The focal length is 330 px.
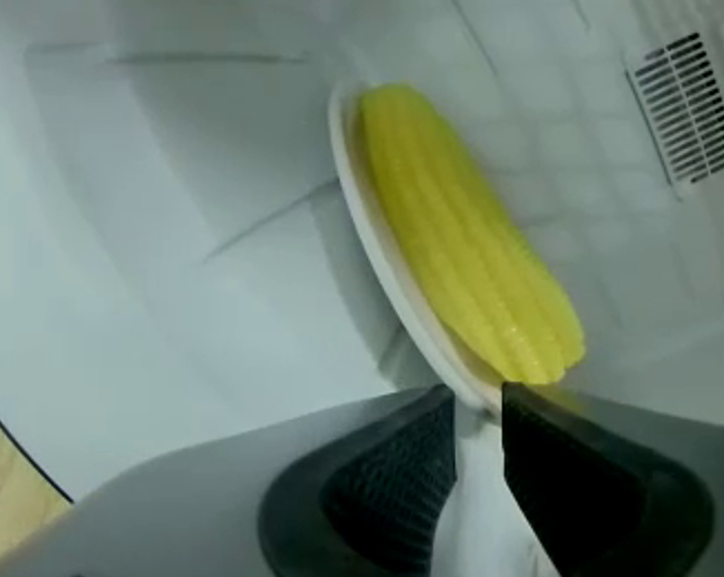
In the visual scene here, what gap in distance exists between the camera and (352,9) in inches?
6.48

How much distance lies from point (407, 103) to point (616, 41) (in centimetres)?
12.6

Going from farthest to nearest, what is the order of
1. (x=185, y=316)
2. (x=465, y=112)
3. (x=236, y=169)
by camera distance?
(x=465, y=112), (x=236, y=169), (x=185, y=316)

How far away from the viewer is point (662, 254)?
0.162 meters

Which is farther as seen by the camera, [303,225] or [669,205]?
[669,205]

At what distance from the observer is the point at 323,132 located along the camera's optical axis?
151 millimetres

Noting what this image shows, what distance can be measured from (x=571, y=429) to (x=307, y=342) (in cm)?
8.0

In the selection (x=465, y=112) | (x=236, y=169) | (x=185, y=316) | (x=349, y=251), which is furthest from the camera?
(x=465, y=112)

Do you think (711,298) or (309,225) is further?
(711,298)

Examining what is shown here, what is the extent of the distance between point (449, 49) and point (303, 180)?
0.385 feet

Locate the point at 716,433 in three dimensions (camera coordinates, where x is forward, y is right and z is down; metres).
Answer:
(0.042, 0.065, 0.034)

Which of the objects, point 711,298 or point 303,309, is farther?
point 711,298

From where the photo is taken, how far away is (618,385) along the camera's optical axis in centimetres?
20.8

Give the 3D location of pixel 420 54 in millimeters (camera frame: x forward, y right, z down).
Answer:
(164, 26, -134)

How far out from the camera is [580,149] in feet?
0.508

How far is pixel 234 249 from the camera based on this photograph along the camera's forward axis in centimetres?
10.3

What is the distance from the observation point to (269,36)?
135 millimetres

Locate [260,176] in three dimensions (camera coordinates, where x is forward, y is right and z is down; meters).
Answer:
(0.116, -0.036, -0.037)

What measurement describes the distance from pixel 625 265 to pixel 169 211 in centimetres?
24.0

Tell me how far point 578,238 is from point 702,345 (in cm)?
14.2

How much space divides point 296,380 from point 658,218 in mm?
219

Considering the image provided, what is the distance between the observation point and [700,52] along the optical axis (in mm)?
92

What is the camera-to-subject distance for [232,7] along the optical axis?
0.383 ft
